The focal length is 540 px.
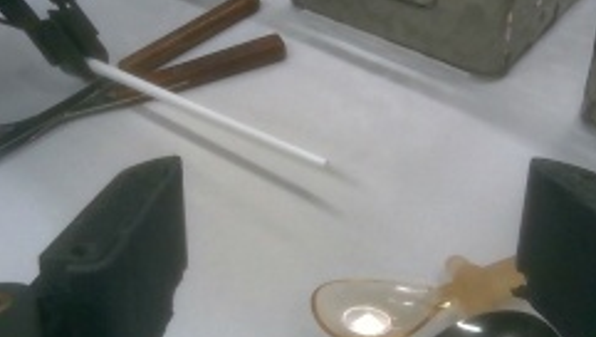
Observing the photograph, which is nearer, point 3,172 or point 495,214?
point 495,214

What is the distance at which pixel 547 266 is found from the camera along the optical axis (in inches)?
3.75

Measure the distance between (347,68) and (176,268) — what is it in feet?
0.705

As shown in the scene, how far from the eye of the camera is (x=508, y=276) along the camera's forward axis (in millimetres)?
186

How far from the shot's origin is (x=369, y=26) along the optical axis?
0.300 metres

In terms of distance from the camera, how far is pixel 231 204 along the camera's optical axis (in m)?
0.242

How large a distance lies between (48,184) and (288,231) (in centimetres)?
13.3

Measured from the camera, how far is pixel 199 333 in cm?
20.3

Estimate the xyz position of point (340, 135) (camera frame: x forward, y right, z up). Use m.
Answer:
(0.258, 0.020, 0.016)

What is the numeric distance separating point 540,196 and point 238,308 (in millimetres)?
138

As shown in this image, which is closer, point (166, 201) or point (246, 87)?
point (166, 201)

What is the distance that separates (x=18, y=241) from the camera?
0.252 m

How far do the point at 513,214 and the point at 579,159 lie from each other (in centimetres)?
4.0

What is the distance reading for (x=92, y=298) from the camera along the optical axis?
66 millimetres

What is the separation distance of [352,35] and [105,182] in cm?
15.7

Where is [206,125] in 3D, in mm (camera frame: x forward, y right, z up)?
(281, -48, 23)

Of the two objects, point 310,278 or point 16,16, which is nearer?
point 310,278

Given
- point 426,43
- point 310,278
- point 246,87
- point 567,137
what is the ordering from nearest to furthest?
point 310,278
point 567,137
point 426,43
point 246,87

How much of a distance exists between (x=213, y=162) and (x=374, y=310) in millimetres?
110

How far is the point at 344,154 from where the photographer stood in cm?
24.9

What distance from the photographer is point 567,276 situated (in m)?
0.089

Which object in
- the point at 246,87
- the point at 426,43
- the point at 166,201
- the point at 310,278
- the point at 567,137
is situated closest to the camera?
the point at 166,201

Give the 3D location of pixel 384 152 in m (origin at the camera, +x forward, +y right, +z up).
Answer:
(0.245, 0.040, 0.007)
